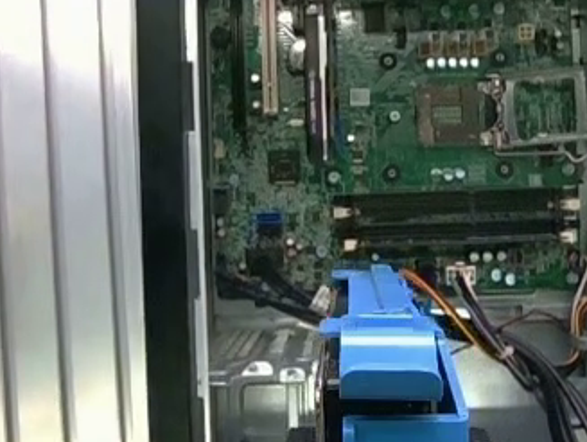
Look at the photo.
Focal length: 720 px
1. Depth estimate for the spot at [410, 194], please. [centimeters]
Looking through the camera, the spot at [410, 194] is about 46.5cm away.
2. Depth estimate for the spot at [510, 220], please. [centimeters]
Looking through the camera, the spot at [510, 220] is about 46.0cm away.
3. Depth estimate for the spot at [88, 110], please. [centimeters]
Looking through the camera, the spot at [88, 110] is about 50.2cm away.
